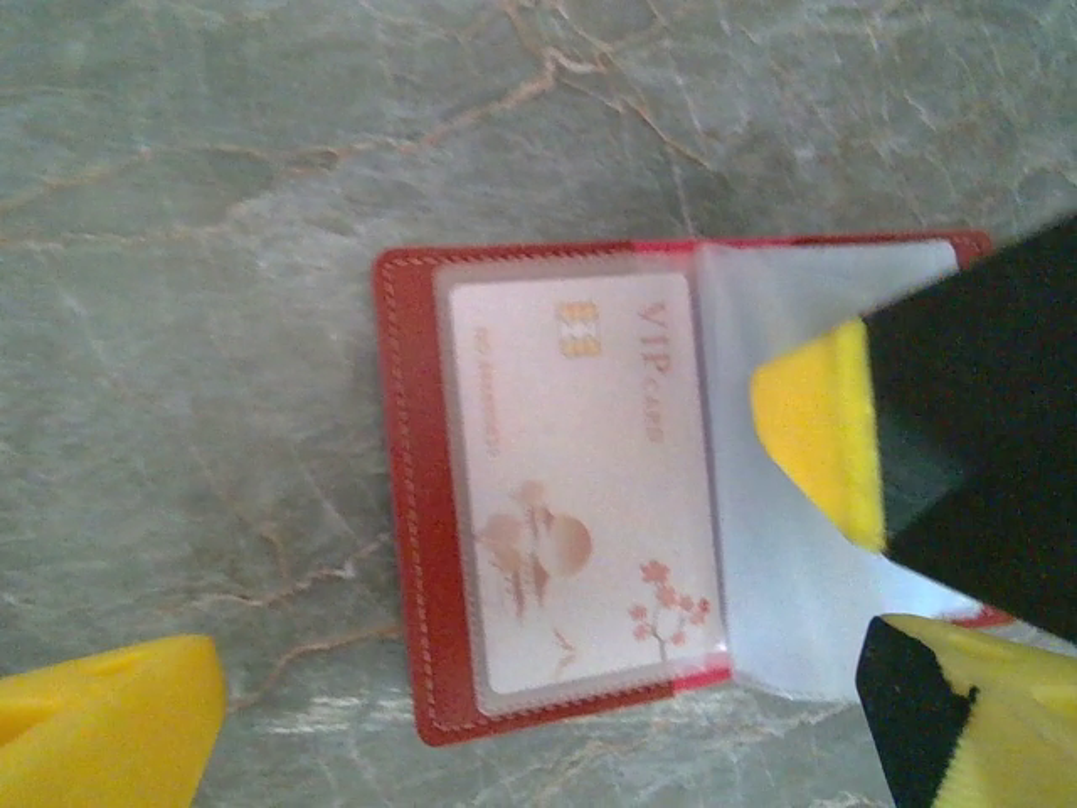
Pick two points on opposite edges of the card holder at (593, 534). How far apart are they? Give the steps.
Actual size ≈ 10.1 cm
Endpoints: (678, 243), (719, 681)
Apparent size = √((719 - 678)² + (681 - 243)²) = 440 px
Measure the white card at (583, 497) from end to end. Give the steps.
Actual size ≈ 9.1 cm
Endpoints: (562, 278), (603, 690)
Apparent size = √((603 - 562)² + (690 - 278)²) = 414 px
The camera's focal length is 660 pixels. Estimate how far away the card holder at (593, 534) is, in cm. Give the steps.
Depth = focal length · actual size / apparent size = 660 · 10.1 / 440 = 15.2 cm
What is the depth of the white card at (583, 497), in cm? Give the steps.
Depth = focal length · actual size / apparent size = 660 · 9.1 / 414 = 14.5 cm
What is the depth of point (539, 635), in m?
0.143
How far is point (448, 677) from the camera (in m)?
0.138
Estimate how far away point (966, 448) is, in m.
0.084
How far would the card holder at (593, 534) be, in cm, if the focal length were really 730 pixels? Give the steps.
Depth = focal length · actual size / apparent size = 730 · 10.1 / 440 = 16.8 cm
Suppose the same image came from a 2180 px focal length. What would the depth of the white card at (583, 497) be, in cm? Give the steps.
Depth = focal length · actual size / apparent size = 2180 · 9.1 / 414 = 47.9 cm
